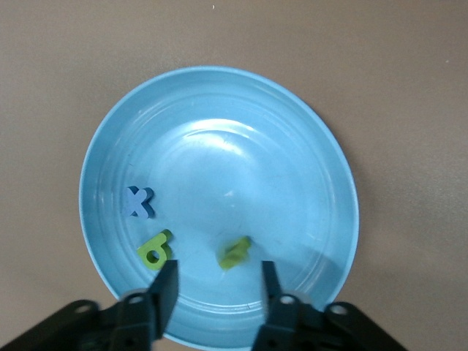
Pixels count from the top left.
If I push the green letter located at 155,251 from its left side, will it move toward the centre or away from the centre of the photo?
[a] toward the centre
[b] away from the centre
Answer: a
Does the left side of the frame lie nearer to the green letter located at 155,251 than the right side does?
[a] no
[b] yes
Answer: b
